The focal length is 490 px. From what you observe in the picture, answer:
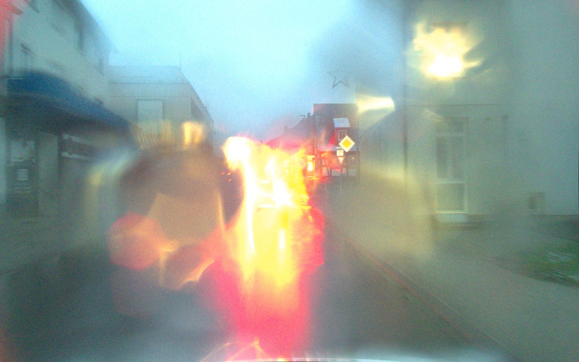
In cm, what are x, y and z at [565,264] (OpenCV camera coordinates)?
(408, 123, 731)

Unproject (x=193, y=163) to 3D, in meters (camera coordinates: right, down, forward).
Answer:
(-11.21, -1.49, 53.98)

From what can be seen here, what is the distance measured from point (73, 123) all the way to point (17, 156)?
13.7 feet

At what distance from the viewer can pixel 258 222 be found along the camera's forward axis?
1754 cm

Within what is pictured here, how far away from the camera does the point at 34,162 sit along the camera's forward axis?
1749 cm

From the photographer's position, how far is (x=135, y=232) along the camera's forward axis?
18386 millimetres

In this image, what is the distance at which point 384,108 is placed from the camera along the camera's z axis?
14.7 metres

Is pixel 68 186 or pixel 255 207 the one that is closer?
pixel 255 207

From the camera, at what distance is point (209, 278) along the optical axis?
292 inches

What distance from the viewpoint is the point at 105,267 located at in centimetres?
1806

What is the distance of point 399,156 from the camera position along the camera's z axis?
14.0 metres

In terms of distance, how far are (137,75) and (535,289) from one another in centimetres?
5550

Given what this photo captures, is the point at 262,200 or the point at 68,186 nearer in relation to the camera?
the point at 262,200

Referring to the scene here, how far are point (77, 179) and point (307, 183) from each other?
2251cm

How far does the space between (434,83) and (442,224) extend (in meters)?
3.86

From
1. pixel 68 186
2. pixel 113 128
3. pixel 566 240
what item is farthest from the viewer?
pixel 113 128

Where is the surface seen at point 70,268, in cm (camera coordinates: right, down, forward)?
(-915, 352, 1986)

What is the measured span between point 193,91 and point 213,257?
4690 cm

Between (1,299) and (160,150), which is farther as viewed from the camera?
(160,150)

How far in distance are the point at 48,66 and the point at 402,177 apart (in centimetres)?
1664

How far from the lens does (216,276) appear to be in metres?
7.42

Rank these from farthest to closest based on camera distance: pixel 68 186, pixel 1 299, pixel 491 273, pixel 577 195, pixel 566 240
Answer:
1. pixel 68 186
2. pixel 1 299
3. pixel 577 195
4. pixel 566 240
5. pixel 491 273

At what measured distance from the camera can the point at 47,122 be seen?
18.1 metres
